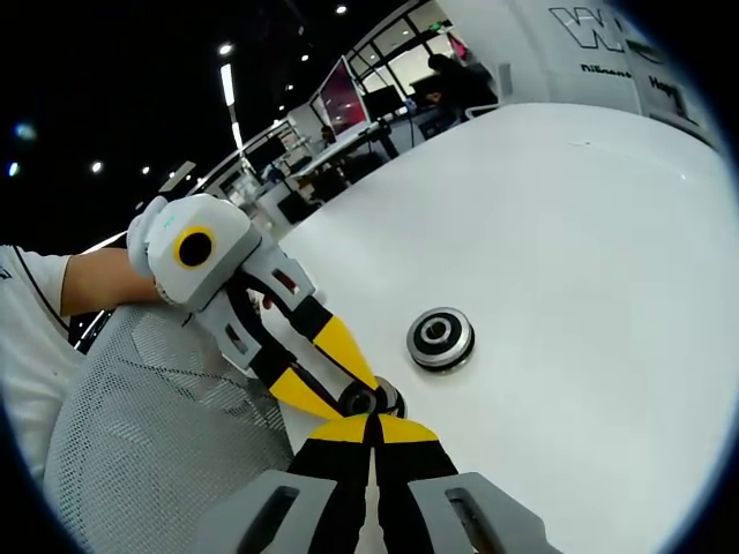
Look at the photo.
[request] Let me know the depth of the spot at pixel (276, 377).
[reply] The camera is 13.0cm from the spot at pixel (276, 377).
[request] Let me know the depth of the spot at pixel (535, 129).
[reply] The camera is 36.8cm from the spot at pixel (535, 129).
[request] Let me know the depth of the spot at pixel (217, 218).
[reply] The camera is 11.9cm from the spot at pixel (217, 218).
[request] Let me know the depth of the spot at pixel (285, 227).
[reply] The camera is 367.4cm from the spot at pixel (285, 227).
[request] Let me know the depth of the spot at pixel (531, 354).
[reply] The camera is 12.1cm from the spot at pixel (531, 354).
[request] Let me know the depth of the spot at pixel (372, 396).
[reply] The camera is 13.4cm from the spot at pixel (372, 396).
